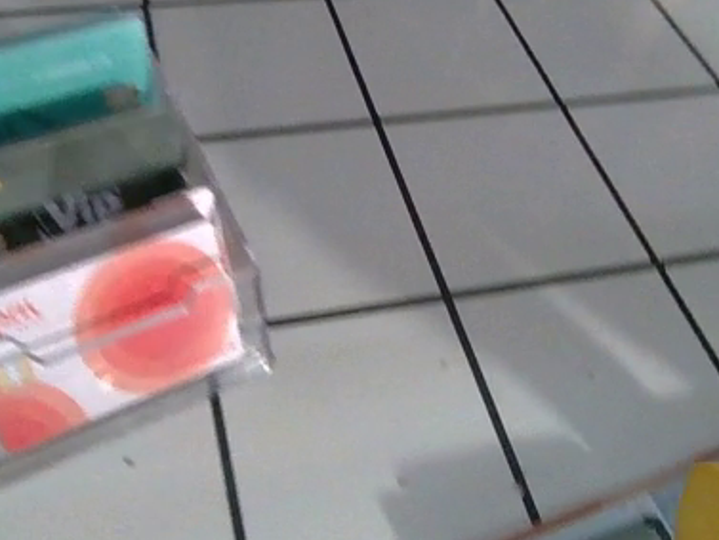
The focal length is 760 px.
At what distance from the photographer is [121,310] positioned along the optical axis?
23.9 cm

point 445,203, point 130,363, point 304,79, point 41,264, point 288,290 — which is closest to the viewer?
point 41,264

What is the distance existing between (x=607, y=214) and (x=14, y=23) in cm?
30.4

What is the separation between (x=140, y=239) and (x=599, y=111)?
0.846ft

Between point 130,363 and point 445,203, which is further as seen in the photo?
point 445,203

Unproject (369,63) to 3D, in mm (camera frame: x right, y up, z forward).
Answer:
(5, 107, 386)

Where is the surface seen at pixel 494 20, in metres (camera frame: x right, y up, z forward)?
(0.076, 0.141, 0.424)

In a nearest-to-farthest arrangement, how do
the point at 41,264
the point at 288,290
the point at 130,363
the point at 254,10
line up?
the point at 41,264
the point at 130,363
the point at 288,290
the point at 254,10

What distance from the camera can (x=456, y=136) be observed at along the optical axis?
0.366 meters

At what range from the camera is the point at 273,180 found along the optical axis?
1.090 ft

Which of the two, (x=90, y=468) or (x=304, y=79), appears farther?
(x=304, y=79)

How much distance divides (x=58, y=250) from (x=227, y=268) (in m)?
0.055

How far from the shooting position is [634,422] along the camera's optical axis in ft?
0.969

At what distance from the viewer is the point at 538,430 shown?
287 mm

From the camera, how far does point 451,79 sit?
390 millimetres

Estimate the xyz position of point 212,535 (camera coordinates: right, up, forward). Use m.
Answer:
(-0.048, -0.085, 0.245)

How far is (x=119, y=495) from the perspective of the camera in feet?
0.808

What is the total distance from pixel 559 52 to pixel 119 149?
26.3cm

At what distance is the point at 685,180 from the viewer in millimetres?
374

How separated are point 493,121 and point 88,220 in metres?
0.209

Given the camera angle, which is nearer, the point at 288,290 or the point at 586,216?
the point at 288,290

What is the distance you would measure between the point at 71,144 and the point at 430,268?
15.2 centimetres

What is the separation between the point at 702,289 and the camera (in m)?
0.338
